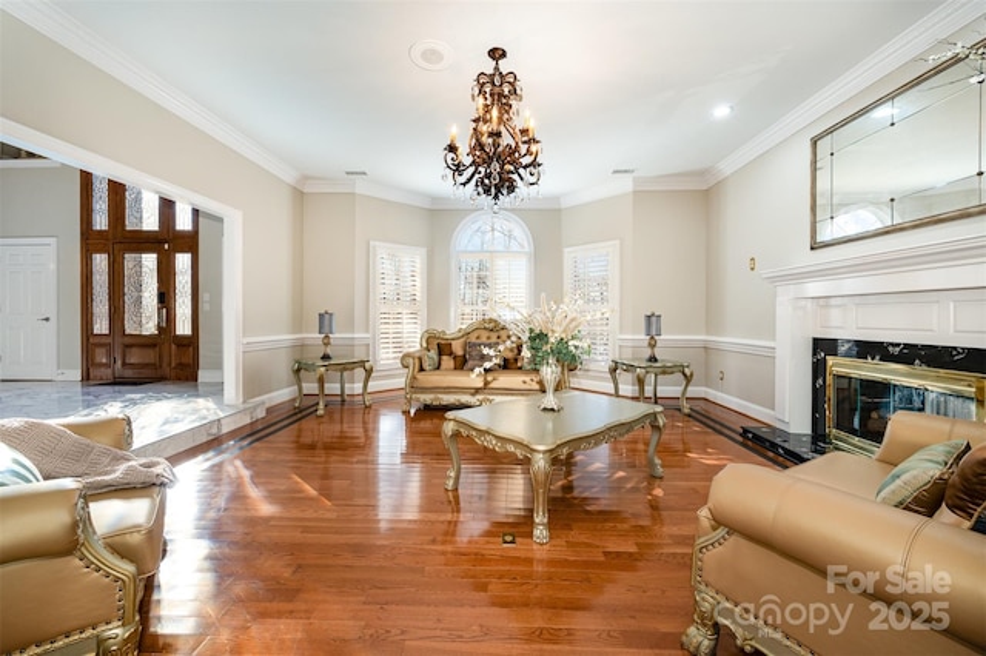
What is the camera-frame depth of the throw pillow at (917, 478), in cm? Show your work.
Edge pixels: (953, 440), (913, 513)
True size parallel to the image plane ~ 24.5 cm
Size in pixels = sqrt((953 - 913)**2 + (513 - 440)**2) = 83 px
Focal length ~ 440 px
Distance = focal length * true size / size in pixels = 440 * 24.5 / 83 = 129.9 cm
